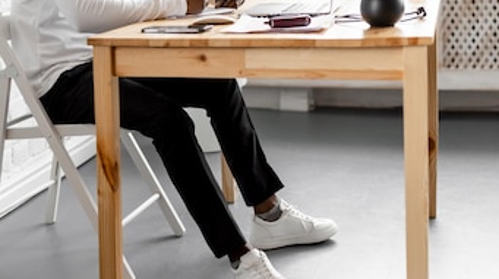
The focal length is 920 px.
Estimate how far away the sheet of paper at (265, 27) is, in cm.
229.1
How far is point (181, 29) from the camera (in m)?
2.33
